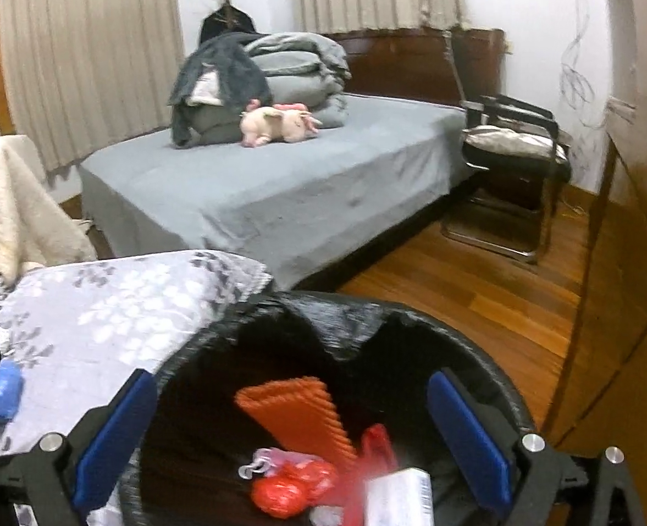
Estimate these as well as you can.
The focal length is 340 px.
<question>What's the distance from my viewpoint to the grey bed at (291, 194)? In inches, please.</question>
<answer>Depth: 35.2 inches.</answer>
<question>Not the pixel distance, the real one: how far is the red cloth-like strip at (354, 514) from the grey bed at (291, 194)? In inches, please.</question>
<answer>It's about 30.5 inches.</answer>
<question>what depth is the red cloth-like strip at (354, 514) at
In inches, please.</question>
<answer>Estimated at 10.1 inches.</answer>
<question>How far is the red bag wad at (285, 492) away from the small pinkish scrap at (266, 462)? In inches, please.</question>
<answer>About 2.4 inches, straight-line.</answer>
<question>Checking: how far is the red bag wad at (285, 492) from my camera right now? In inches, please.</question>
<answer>I'd estimate 10.9 inches.</answer>
